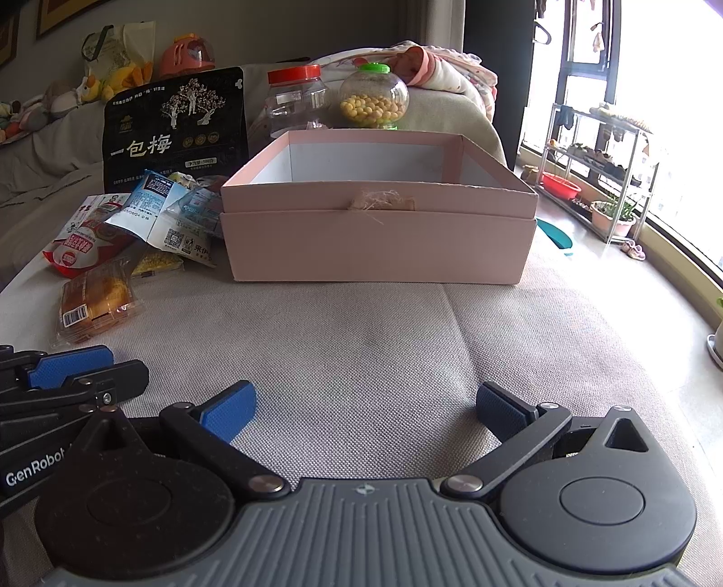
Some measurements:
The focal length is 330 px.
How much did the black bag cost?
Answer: Can't tell from the photo.
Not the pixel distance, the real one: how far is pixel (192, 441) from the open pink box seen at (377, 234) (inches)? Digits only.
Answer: 6.3
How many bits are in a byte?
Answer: Eight.
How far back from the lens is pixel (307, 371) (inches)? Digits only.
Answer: 6.5
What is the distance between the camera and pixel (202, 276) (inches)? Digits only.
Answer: 9.0
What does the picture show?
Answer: A robot gripper faces a cloth-covered table holding an open pink box, packaged snacks, a black bag and plastic jars, with a sofa and a bright window area behind.
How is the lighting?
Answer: Bright daylight comes from the right and overexposes the window, while the left side is dimmer.
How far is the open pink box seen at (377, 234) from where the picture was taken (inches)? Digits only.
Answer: 7.9
